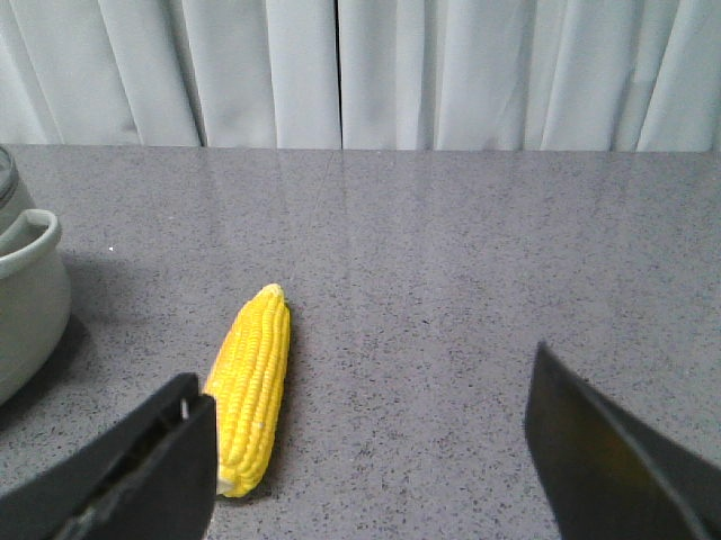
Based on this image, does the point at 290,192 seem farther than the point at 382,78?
No

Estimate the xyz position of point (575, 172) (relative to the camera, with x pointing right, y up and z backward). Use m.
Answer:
(0.268, 0.104, -0.686)

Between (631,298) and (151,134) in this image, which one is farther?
(151,134)

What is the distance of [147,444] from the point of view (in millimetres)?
86

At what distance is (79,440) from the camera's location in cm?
36.7

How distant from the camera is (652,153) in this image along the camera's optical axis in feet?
2.381

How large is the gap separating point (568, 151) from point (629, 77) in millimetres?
111

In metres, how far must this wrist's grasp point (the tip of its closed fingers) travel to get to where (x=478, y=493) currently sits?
0.247

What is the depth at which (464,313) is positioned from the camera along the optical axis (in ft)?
1.530

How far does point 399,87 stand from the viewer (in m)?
0.714

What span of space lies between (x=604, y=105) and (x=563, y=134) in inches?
2.25

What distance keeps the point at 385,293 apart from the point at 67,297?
256 mm

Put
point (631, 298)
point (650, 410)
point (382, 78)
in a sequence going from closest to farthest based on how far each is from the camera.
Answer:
point (650, 410) → point (631, 298) → point (382, 78)

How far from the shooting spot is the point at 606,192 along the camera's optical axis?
63.9 centimetres

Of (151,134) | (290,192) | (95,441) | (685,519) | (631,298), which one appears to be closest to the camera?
(685,519)

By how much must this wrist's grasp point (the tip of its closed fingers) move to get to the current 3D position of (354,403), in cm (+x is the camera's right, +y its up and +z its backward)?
(-0.5, -7.0, -27.1)

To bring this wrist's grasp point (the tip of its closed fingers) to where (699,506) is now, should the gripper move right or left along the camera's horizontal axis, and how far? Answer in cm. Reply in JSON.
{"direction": "right", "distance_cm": 3.7}

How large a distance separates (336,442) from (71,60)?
24.83 inches

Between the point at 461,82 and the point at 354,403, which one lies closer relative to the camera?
the point at 354,403

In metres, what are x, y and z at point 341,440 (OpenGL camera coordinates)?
(-0.010, -0.119, -0.362)

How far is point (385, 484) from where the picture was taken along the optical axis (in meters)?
0.335

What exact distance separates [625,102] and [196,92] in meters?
0.556

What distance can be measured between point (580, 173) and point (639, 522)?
26.31 inches

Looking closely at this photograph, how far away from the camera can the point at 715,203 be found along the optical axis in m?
0.613

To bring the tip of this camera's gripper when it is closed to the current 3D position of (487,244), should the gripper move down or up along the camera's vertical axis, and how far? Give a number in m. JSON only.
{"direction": "up", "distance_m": 0.044}

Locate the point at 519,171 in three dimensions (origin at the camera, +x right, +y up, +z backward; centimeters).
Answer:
(20.3, 10.7, -69.3)

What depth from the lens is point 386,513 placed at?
319 millimetres
